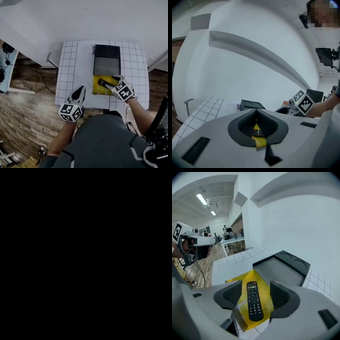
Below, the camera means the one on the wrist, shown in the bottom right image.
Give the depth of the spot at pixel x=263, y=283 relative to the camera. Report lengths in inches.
about 8 in
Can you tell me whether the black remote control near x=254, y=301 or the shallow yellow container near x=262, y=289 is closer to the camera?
the black remote control
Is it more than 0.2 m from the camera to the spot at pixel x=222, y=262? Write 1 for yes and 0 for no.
1
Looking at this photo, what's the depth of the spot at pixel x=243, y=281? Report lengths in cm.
about 22 cm
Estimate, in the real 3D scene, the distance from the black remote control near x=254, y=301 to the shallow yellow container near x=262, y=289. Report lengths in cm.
about 6 cm
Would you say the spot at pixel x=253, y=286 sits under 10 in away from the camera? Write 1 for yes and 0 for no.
1
